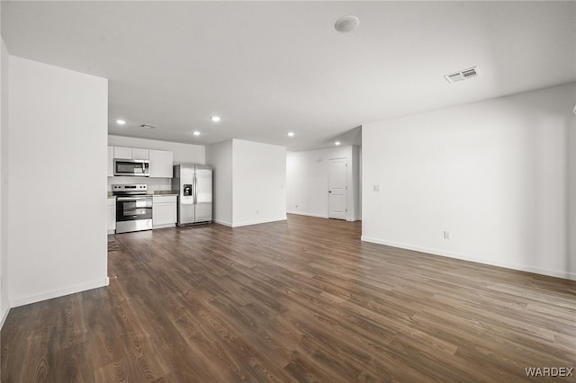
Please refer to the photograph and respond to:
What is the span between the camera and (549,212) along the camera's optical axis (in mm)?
3250

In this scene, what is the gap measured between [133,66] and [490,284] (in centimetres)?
505

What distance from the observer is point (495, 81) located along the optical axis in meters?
3.02

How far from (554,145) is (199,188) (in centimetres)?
763

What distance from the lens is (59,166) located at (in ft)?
8.67

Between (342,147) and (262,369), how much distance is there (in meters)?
7.64

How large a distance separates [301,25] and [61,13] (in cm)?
187

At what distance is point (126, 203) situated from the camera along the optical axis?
19.9 ft

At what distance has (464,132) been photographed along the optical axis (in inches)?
153

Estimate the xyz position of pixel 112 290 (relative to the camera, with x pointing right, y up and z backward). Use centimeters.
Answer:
(-208, -118, -278)

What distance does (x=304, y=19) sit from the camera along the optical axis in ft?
6.14

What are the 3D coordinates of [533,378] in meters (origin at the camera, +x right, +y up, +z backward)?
(1.61, -1.24, -1.54)

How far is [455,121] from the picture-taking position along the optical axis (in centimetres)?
398

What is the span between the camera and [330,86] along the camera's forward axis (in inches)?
125

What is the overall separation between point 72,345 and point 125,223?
16.2 ft

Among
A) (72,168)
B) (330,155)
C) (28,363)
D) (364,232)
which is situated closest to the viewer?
(28,363)

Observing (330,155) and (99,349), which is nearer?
(99,349)

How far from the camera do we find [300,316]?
222 cm

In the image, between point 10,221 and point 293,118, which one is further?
point 293,118

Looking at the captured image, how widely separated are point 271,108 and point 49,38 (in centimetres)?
275

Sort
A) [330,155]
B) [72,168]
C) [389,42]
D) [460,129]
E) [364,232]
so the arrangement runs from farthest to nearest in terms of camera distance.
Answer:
[330,155], [364,232], [460,129], [72,168], [389,42]

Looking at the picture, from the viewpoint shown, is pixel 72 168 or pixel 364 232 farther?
pixel 364 232

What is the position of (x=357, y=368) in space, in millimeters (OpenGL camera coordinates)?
(476, -1208, -1596)
